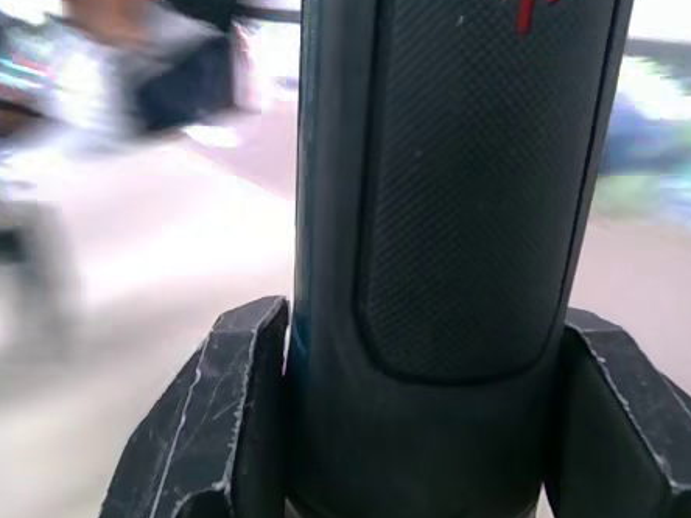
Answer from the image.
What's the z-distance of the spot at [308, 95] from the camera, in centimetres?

6.3 centimetres.

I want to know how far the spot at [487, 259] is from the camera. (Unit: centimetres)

6.3 centimetres.

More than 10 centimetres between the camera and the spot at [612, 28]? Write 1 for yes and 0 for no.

0

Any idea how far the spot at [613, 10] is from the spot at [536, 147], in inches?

0.6 inches.

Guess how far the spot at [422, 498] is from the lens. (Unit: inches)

2.9 inches.

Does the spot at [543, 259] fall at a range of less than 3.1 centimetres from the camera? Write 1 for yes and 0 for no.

0

